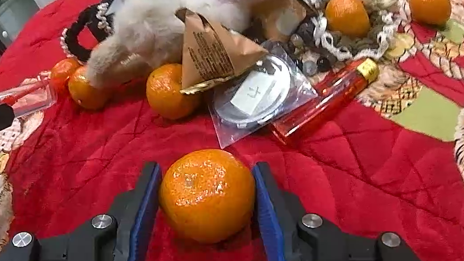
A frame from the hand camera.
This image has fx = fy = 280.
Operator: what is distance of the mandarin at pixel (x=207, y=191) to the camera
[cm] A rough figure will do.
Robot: roughly 10 cm
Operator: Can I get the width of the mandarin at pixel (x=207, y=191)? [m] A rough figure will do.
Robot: roughly 0.04 m
